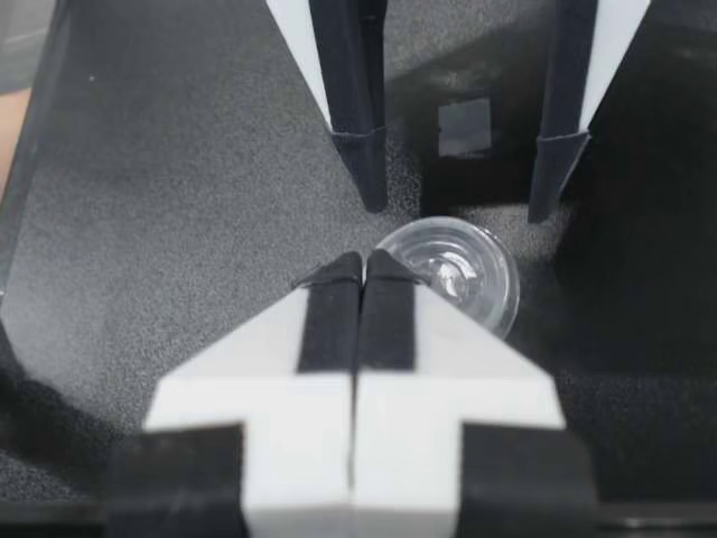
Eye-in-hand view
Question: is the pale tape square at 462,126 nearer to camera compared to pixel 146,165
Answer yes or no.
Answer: yes

